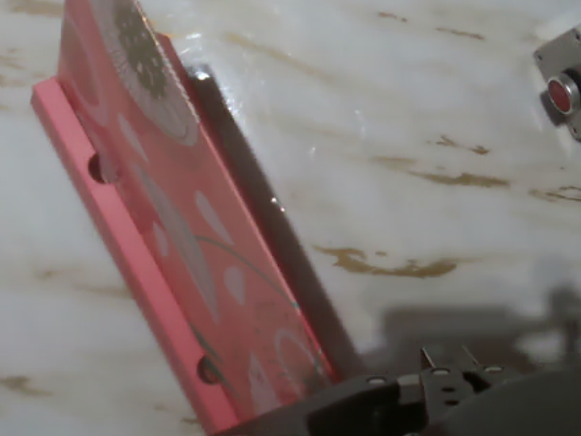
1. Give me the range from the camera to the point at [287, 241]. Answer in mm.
455 millimetres
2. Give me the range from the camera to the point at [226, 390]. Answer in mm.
418 millimetres
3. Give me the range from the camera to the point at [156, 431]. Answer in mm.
457 millimetres
